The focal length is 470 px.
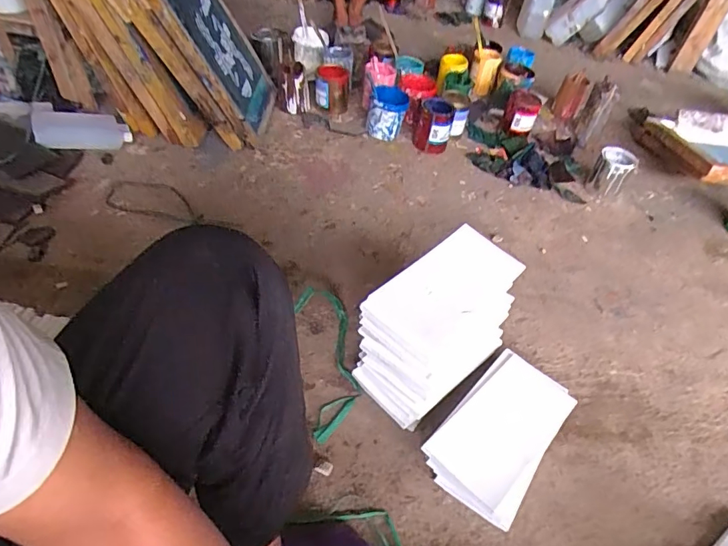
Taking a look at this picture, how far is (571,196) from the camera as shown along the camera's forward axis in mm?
1372

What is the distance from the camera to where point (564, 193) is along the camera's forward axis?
1377 millimetres

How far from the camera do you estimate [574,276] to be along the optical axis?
3.847 ft

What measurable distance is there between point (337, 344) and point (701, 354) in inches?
32.47

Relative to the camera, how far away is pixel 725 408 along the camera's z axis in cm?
92.0

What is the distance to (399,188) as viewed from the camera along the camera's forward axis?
1.33m

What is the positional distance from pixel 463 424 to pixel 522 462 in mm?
109

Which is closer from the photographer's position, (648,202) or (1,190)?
(1,190)

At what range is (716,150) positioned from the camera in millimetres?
1399

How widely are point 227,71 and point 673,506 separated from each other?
4.557 ft

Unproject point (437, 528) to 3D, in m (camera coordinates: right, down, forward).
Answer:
(0.119, 0.409, 0.746)

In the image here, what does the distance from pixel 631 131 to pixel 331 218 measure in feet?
3.64

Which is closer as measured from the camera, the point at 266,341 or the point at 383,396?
the point at 266,341

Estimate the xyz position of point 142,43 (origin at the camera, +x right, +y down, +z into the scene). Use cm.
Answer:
(-52.1, -54.2, 113.9)

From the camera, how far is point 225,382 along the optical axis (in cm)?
46.3

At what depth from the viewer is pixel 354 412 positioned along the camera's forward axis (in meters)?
0.86

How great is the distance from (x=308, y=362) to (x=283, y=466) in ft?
1.04

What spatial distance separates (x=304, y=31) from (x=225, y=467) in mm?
1471

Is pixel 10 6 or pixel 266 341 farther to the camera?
pixel 10 6

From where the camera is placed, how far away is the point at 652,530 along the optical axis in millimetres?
758

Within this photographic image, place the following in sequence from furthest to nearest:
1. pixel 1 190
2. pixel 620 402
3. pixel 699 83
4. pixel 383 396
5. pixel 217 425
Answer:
1. pixel 699 83
2. pixel 1 190
3. pixel 620 402
4. pixel 383 396
5. pixel 217 425

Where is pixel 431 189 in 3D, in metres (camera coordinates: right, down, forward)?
(0.197, -0.240, 1.346)

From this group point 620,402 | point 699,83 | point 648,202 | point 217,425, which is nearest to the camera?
point 217,425
